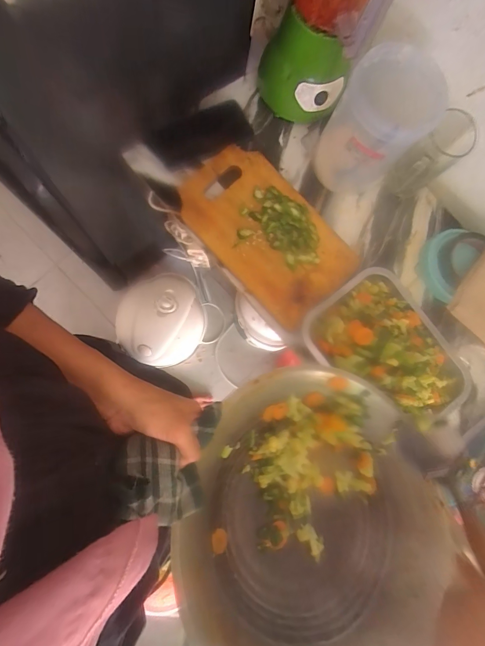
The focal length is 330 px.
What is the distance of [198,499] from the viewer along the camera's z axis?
332 millimetres

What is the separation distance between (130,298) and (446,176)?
831 mm

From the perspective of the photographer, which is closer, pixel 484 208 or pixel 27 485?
pixel 27 485

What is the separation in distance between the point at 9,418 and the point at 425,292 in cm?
59.5

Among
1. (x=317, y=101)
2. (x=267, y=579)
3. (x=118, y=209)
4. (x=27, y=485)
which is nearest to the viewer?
(x=27, y=485)

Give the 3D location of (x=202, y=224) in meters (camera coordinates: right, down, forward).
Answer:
(-0.062, -0.154, 0.520)

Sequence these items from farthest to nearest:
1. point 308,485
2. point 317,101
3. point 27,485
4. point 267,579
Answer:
1. point 317,101
2. point 308,485
3. point 267,579
4. point 27,485

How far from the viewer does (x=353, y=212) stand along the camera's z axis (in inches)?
22.22

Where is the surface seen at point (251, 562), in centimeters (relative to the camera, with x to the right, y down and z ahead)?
(1.2, 30.0, 41.5)

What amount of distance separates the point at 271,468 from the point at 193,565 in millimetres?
153

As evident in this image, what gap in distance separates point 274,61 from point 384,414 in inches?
21.83

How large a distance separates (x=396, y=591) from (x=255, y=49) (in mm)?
904

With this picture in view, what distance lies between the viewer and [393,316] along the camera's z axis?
495mm

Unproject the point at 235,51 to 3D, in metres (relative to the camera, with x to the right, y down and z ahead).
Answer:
(-0.013, -0.516, 0.630)

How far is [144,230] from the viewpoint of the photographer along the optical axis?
96.2 centimetres

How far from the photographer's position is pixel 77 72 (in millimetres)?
523

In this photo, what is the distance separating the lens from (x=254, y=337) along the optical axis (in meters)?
1.047

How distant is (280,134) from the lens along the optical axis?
57.4 cm

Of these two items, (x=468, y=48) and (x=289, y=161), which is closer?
(x=468, y=48)

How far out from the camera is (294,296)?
1.735 ft

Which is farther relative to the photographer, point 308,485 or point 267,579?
point 308,485

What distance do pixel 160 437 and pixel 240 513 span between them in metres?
0.199

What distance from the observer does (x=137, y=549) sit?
0.657 ft
